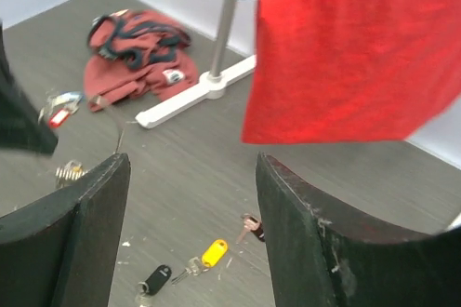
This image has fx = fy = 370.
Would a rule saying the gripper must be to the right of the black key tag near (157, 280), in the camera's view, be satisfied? yes
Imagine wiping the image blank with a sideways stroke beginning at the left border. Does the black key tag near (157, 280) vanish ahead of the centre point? yes
